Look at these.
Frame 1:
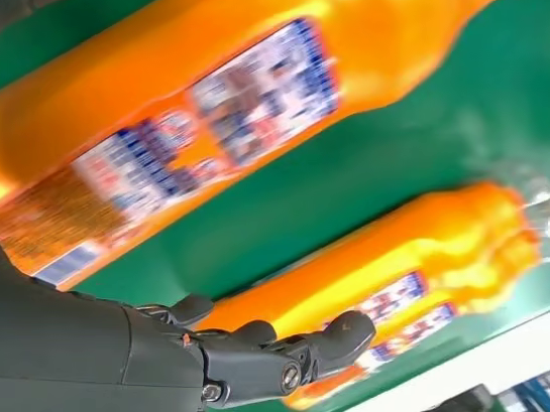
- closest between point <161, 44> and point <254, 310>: Point <161, 44>
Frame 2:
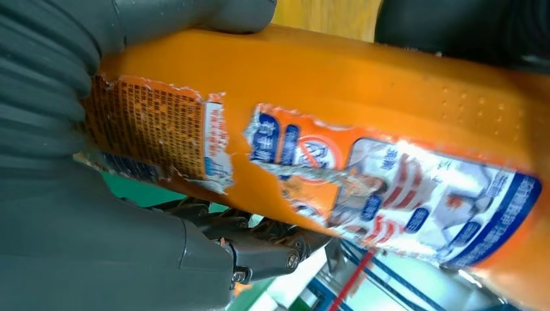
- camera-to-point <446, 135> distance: 89mm
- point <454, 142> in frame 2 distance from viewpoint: 88mm
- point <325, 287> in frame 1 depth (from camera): 302mm
